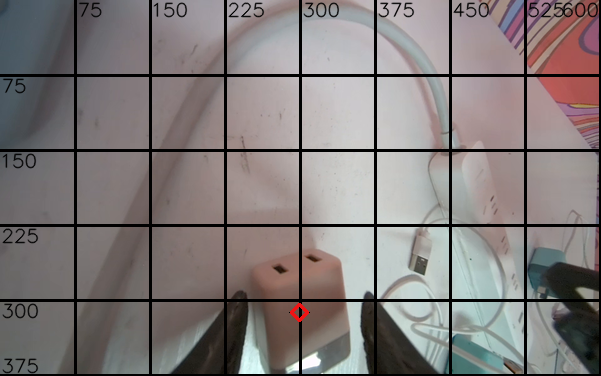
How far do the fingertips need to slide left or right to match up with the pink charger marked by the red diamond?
left: 1 millimetre

